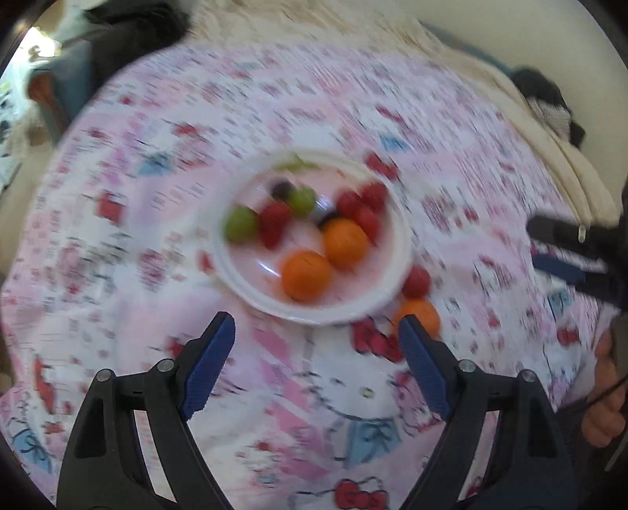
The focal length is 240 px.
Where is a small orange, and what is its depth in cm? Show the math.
Location: (306, 271)
Edges: (288, 295), (321, 255)
Size in the image = √((321 - 288)² + (295 - 255)²) = 52 px
Actual size ≈ 4.1 cm
Distance = focal length · actual size / size in the image = 240 · 4.1 / 52 = 18.9 cm
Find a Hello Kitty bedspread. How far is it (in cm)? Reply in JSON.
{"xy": [306, 422], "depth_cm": 14.0}
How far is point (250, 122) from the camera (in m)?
0.296
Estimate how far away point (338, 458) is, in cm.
12.4
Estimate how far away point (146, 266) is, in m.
0.190
